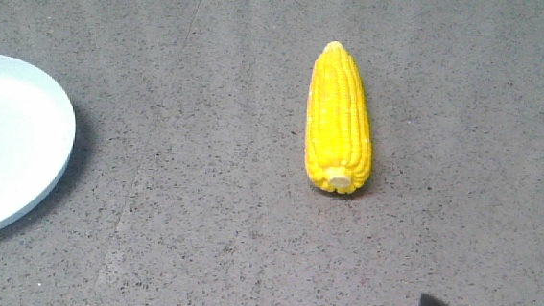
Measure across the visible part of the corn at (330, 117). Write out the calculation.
Actual span ~ 4.8 cm
Edge pixels: (307, 117), (367, 117)
Apparent span = 367 - 307 = 60 px
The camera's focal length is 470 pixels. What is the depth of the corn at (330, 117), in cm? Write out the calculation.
Distance = focal length * actual span / apparent span = 470 * 4.8 / 60 = 37.6 cm
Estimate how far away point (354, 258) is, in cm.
33.7
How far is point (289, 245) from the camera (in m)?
0.343
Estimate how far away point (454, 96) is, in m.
0.457
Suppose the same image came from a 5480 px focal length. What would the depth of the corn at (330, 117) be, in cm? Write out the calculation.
Distance = focal length * actual span / apparent span = 5480 * 4.8 / 60 = 438.4 cm
